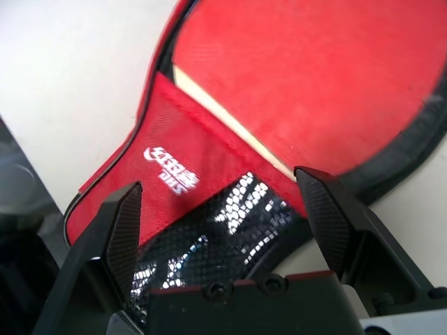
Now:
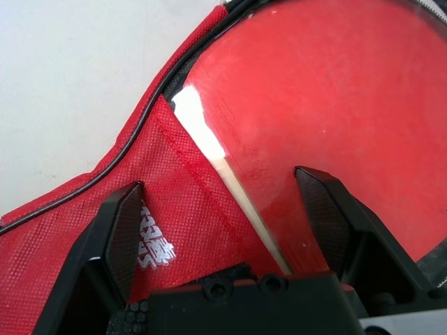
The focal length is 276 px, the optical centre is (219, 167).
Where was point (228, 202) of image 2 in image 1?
[254, 156]
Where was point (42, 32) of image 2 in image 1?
[98, 82]
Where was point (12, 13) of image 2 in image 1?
[78, 78]
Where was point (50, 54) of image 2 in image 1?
[106, 95]
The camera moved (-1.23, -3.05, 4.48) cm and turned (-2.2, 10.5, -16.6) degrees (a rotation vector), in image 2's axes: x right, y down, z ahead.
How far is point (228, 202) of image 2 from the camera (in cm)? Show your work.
Match in image 1: (254, 156)
Lens distortion: small
Corrected for the turn = (254, 156) rotated by (2.2, -10.5, 16.6) degrees = (207, 149)
Disparity in y = 149 - 202 = -53 px
Pixels from centre = 149 - 167 = -18 px
Depth = (focal length · move down - pixels from centre · move ahead) / disparity = (276 · (-3.05) - (-18) · 4.48) / (-53) = (-841.8 - (-80.64)) / (-53) = -761.16 / (-53) = 14.4 cm
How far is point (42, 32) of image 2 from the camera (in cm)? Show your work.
Match in image 1: (98, 82)
Lens distortion: small
Corrected for the turn = (98, 82) rotated by (2.2, -10.5, 16.6) degrees = (66, 19)
Disparity in x = 66 - 42 = 24 px
Pixels from centre = 66 - 219 = -153 px
Depth = (focal length · move right - pixels from centre · move ahead) / disparity = (276 · (-1.23) - (-153) · 4.48) / 24 = (-339.48 - (-685.44)) / 24 = 345.96 / 24 = 14.4 cm
